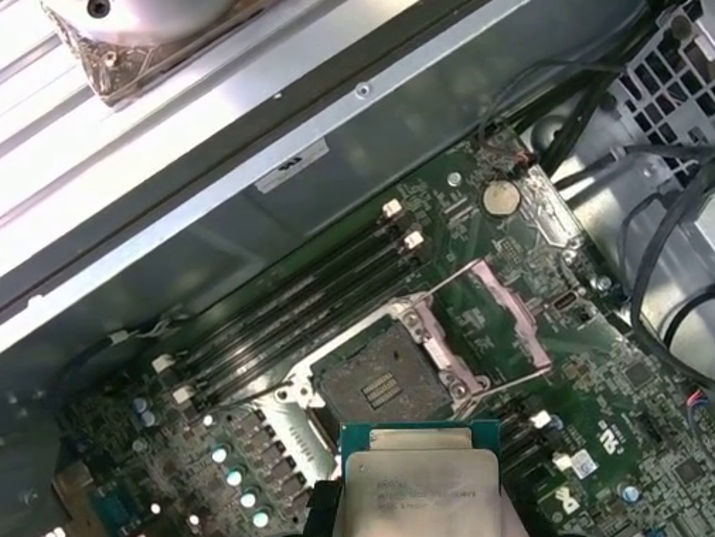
Which of the surface at (265, 7) and the surface at (507, 353) is at the front, depth-wise? Reply in plain English. -> When the surface at (265, 7) and the surface at (507, 353) are compared by distance to the camera, the closer is the surface at (507, 353).
Which of the surface at (16, 97) and the surface at (496, 132) is at the front, depth-wise? Reply in plain English. -> When the surface at (16, 97) and the surface at (496, 132) are compared by distance to the camera, the closer is the surface at (496, 132).
Which of the surface at (365, 393) and the surface at (224, 250) is at the front, depth-wise? Reply in plain English. -> When the surface at (365, 393) and the surface at (224, 250) are compared by distance to the camera, the closer is the surface at (224, 250).
